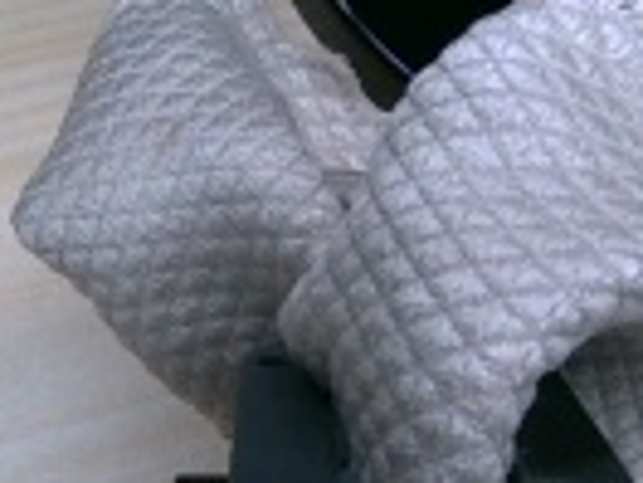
Verify: the spot at pixel (x=94, y=334) has smaller depth from the camera than the spot at pixel (x=411, y=412). (yes/no) No
Quick one: depth of the spot at pixel (x=426, y=314)? Round it. 9 centimeters
Give me the depth of the spot at pixel (x=640, y=100). Round it. 10 centimeters
How far is the spot at pixel (x=484, y=207) from me, looking through this camera? Round it. 9 centimeters
Find the depth of the spot at pixel (x=284, y=270). Round it. 11 centimeters
Does the spot at pixel (x=630, y=339) sit beyond the 23 centimeters mark from the camera? (yes/no) No
